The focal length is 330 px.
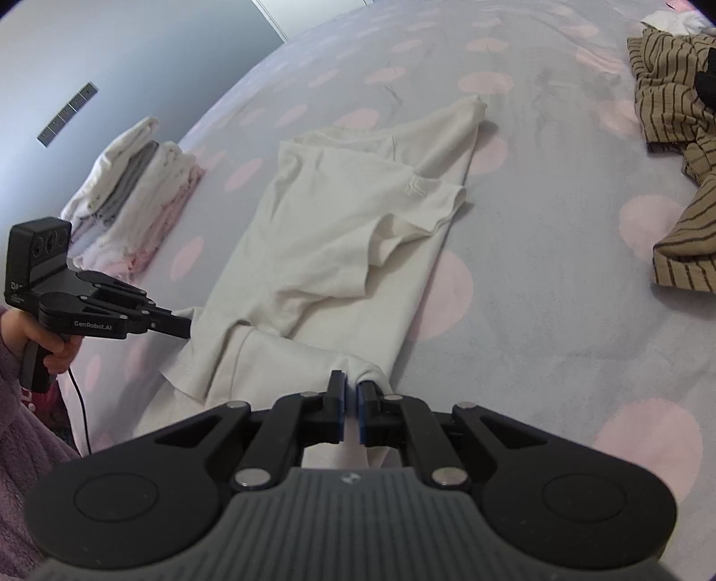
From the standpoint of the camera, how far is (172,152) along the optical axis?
20.03 inches

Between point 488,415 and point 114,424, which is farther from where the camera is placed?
point 114,424

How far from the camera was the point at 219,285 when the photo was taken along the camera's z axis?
0.334 metres

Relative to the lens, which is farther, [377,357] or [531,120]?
[531,120]

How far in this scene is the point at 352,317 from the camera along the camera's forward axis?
233mm

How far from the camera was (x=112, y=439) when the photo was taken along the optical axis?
32.6 cm

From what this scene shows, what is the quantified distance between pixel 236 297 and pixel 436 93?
344 millimetres

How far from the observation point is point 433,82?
1.239 feet

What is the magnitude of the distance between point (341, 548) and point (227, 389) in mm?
224

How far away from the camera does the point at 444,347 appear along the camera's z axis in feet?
0.655

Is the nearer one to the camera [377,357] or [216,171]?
[377,357]

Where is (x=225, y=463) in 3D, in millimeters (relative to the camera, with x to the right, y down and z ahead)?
(-28, 36, 64)

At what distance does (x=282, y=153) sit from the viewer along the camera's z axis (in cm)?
38.3

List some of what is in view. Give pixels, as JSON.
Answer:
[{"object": "purple fleece sleeve", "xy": [18, 452]}]

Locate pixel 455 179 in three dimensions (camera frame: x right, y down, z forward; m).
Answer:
(0.087, -0.103, 0.262)

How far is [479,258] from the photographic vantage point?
0.716ft

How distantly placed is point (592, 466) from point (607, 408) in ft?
0.398

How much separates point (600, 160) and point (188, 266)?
47.5cm
